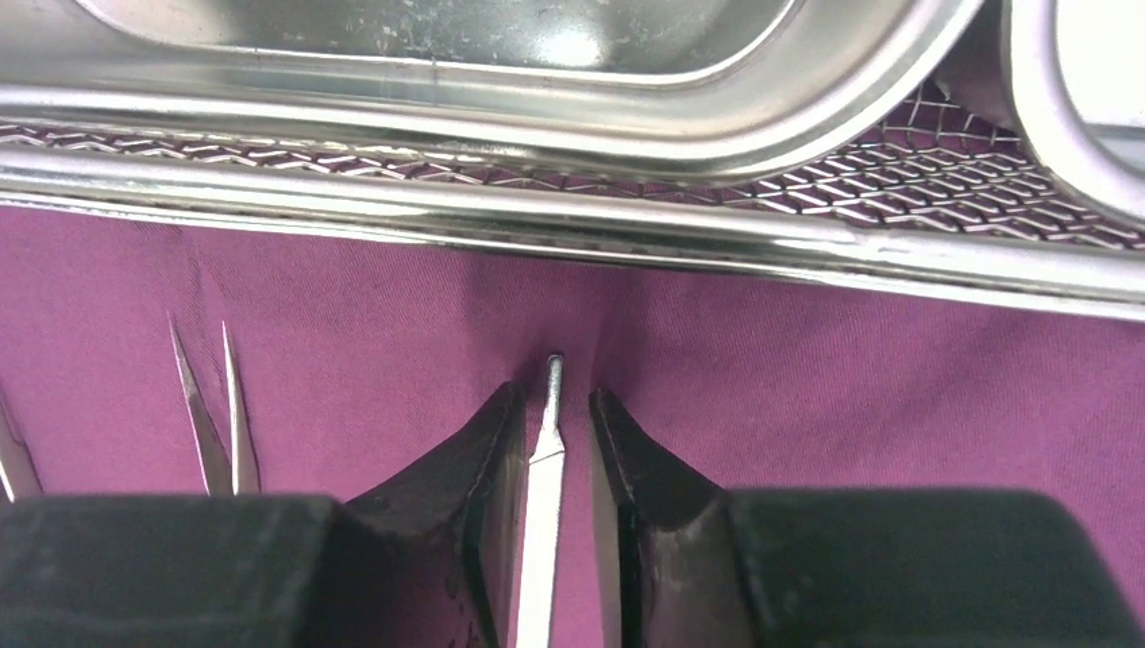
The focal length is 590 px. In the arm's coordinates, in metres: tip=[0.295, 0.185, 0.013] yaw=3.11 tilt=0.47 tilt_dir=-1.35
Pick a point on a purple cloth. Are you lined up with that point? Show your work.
Purple cloth: pixel (805, 385)
Spot straight below the gripper: (553, 401)
Offset right in the picture ≈ 0.062 m
Offset up in the picture ≈ 0.009 m
Picture right, in the arm's axes = (cos(yaw), sin(yaw)) = (cos(3.11), sin(3.11)) = (-1.000, 0.032)
Picture up, in the arm's axes = (-sin(yaw), cos(yaw)) = (-0.032, -1.000)
Move = offset right * picture right + offset up * picture up = 0.062 * (-1.000, 0.032) + 0.009 * (-0.032, -1.000) = (-0.062, -0.007) m
Goal = tip + move = (0.295, 0.185) + (-0.062, -0.007) = (0.233, 0.178) m
Length of the move = sqrt((-0.062)^2 + (-0.007)^2) = 0.062 m
Lined up (within 0.02 m)? 0.062 >= 0.02, so no
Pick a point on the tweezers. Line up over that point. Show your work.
Tweezers: pixel (228, 473)
Spot straight below the gripper: (553, 401)
Offset right in the picture ≈ -0.098 m
Offset up in the picture ≈ -0.031 m
Picture right, in the arm's axes = (cos(yaw), sin(yaw)) = (cos(3.11), sin(3.11)) = (-1.000, 0.032)
Picture up, in the arm's axes = (-sin(yaw), cos(yaw)) = (-0.032, -1.000)
Move = offset right * picture right + offset up * picture up = -0.098 * (-1.000, 0.032) + (-0.031) * (-0.032, -1.000) = (0.099, 0.028) m
Goal = tip + move = (0.295, 0.185) + (0.099, 0.028) = (0.394, 0.213) m
Length of the move = sqrt(0.099^2 + 0.028^2) = 0.103 m
Lined up before the move (within 0.02 m)? 0.103 >= 0.02, so no
